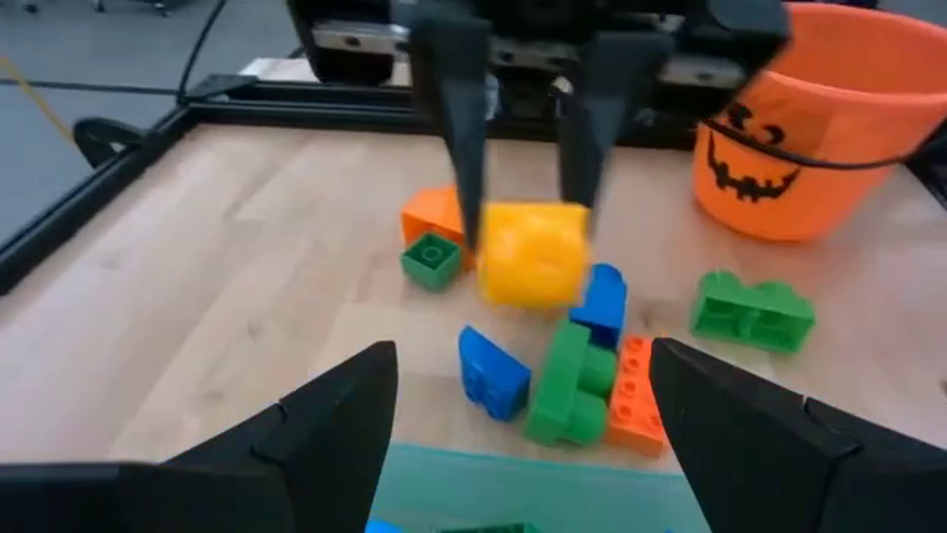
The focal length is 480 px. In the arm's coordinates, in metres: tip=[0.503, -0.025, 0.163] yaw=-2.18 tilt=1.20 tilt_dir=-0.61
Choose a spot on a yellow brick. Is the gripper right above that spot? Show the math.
Yellow brick: pixel (534, 255)
Going straight down, the gripper lands: below the image
Offset right in the image ≈ 0.006 m
Offset up in the image ≈ 0.033 m
Image right, in the arm's axes = (cos(yaw), sin(yaw)) = (cos(-2.18), sin(-2.18)) = (-0.572, -0.820)
Image up, in the arm's axes = (-sin(yaw), cos(yaw)) = (0.820, -0.572)
Move = offset right × image right + offset up × image up = 0.006 × (-0.572, -0.820) + 0.033 × (0.820, -0.572) = (0.024, -0.024) m
Target = tip + move = (0.503, -0.025) + (0.024, -0.024) = (0.527, -0.049) m
Distance to move = √(0.024² + (-0.024)²) = 0.034 m
Lined up (within 0.02 m)? 0.034 ≥ 0.02, so no
